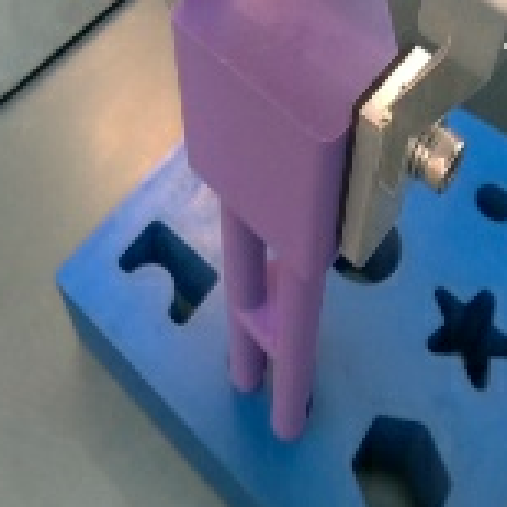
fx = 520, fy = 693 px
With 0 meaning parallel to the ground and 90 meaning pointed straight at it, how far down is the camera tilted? 53 degrees
